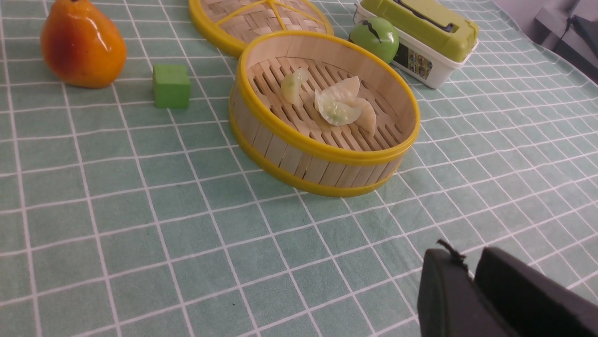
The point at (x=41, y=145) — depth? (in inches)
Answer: 15.6
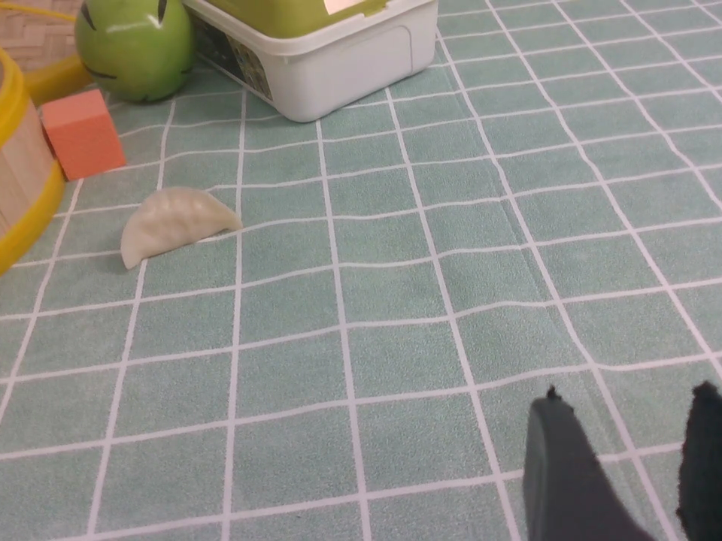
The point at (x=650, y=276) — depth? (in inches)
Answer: 11.9
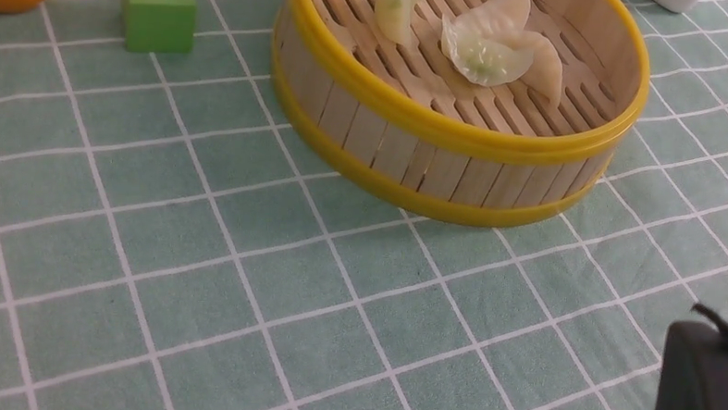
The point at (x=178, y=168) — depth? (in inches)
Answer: 17.4
